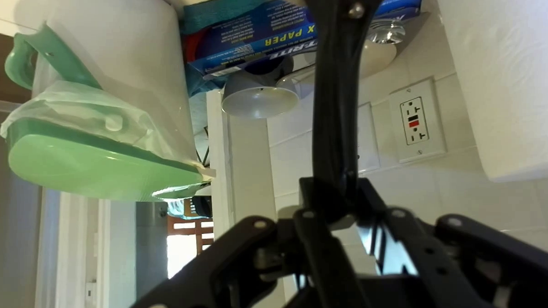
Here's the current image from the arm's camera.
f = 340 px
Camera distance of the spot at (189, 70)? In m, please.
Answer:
~0.52 m
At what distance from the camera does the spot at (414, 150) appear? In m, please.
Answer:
~0.50 m
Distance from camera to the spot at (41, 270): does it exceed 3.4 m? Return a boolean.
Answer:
false
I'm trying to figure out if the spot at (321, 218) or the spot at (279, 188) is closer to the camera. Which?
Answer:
the spot at (321, 218)
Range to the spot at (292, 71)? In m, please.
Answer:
~0.55 m
